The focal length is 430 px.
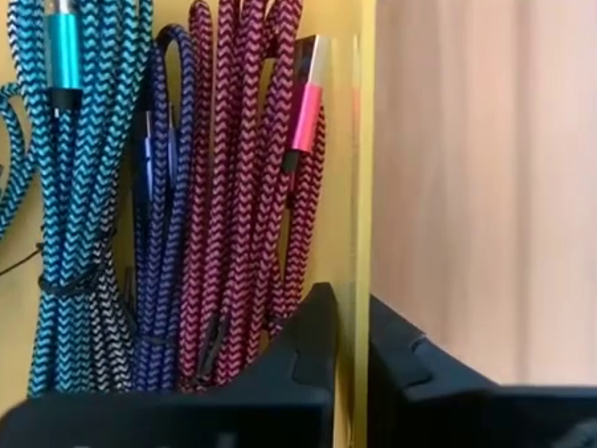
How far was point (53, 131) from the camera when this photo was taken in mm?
97

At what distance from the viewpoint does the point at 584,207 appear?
12.1 centimetres

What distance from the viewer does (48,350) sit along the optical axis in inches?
3.99

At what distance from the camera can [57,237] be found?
0.099 m

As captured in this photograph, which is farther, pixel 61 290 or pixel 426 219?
pixel 426 219

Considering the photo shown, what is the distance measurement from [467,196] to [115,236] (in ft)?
0.321

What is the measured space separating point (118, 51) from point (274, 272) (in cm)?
6.2

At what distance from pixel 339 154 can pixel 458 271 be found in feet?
0.164

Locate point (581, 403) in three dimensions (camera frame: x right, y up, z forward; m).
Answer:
(0.023, -0.015, 0.035)

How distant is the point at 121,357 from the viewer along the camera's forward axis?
0.106 meters

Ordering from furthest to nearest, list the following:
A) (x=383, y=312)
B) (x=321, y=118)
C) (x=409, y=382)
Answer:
(x=321, y=118) > (x=383, y=312) > (x=409, y=382)

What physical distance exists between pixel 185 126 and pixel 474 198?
81 mm

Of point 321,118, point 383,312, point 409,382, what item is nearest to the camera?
point 409,382

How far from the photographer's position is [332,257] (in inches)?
4.38

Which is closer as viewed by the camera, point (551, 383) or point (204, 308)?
point (204, 308)

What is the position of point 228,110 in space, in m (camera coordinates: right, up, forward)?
(-0.016, 0.026, 0.099)

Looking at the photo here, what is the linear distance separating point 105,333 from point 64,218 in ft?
0.098

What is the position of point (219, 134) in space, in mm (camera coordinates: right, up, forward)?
(-18, 21, 99)

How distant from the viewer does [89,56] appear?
93 millimetres

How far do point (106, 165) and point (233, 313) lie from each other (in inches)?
1.77

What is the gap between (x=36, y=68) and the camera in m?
0.094

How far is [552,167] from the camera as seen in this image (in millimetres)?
120

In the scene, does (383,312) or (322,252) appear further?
(322,252)
